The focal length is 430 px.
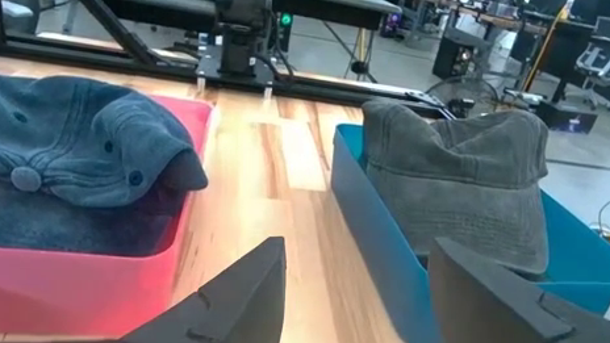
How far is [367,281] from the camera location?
0.341 metres

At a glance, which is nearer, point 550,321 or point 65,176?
point 550,321

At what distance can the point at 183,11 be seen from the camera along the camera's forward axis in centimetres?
97.2

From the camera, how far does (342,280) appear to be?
0.338 m

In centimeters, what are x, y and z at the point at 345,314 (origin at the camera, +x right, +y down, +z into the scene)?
(3.0, 10.5, 30.7)

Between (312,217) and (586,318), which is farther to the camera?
(312,217)

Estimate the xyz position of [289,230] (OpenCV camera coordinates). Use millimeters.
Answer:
(-13, 54, 385)

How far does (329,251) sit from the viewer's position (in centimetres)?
36.7

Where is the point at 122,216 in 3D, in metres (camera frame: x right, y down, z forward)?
(-0.133, 0.033, 0.316)

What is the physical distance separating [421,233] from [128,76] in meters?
0.545

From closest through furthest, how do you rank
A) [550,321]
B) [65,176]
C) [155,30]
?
[550,321] < [65,176] < [155,30]

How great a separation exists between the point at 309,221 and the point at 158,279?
18.2 cm

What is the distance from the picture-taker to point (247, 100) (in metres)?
0.672

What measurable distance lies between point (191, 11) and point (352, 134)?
0.684 m

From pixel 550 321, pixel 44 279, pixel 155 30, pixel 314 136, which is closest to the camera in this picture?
pixel 550 321

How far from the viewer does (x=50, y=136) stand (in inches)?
12.06

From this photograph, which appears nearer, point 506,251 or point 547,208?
point 506,251

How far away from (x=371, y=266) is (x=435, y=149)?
109mm

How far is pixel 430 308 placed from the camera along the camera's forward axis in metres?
0.262

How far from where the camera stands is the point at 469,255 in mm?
92

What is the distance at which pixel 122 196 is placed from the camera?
0.290 meters

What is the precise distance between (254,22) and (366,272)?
46.1 cm

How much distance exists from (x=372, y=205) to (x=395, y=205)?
0.019 m
